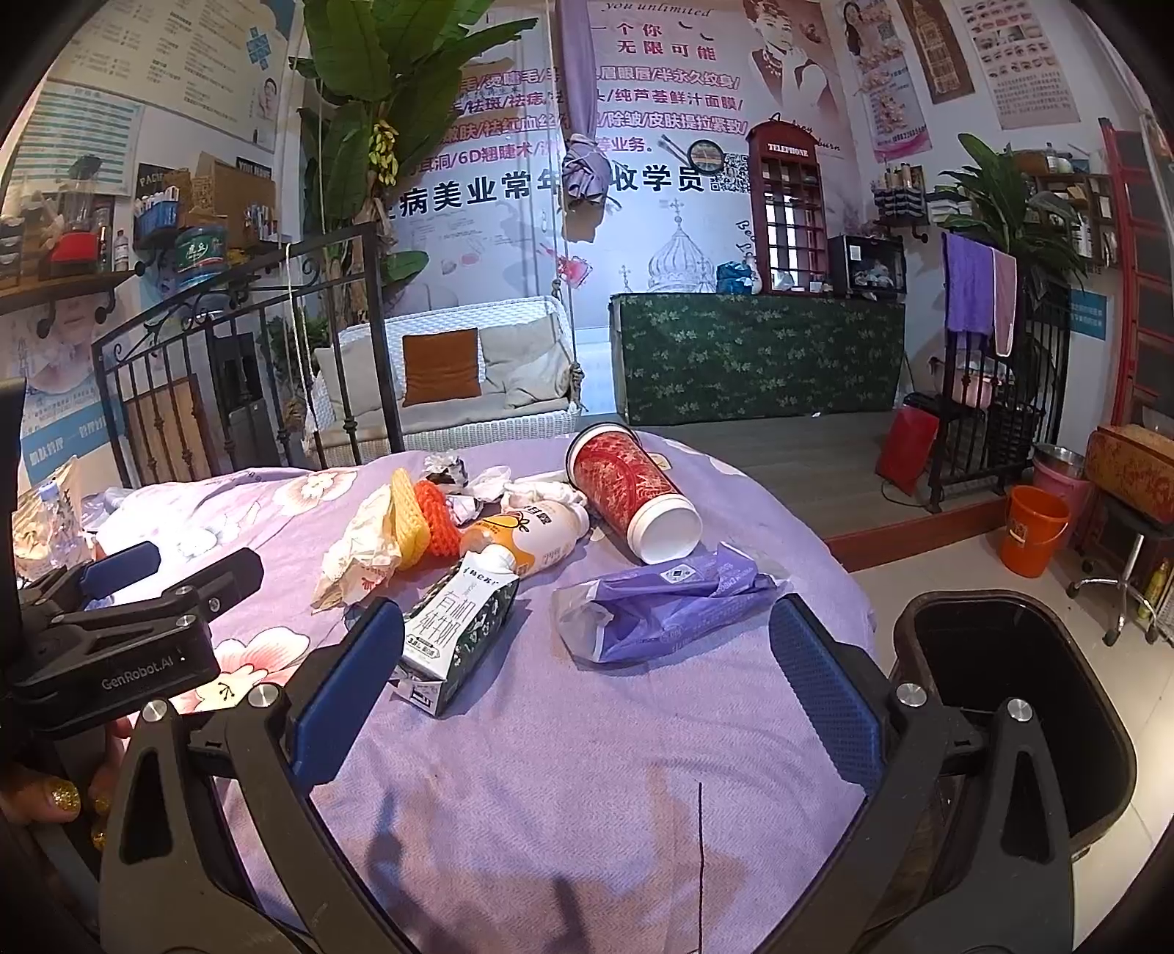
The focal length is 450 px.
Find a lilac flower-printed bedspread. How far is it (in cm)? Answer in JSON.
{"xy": [548, 816], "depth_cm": 17.6}
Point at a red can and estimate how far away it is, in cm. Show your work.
Location: (609, 465)
Edge pixels: (604, 518), (662, 471)
Apparent size = √((662 − 604)² + (518 − 471)²) = 75 px
Real size ≈ 7.1 cm
Distance from the camera = focal length × real size ÷ apparent size = 450 × 7.1 ÷ 75 = 42.6 cm
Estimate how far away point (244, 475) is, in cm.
70.9
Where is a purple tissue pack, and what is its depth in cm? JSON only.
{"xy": [637, 614], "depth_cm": 27.0}
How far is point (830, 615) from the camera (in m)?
0.294
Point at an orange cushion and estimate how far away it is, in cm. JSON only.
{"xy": [438, 362], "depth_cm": 205.9}
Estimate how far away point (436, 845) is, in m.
0.156
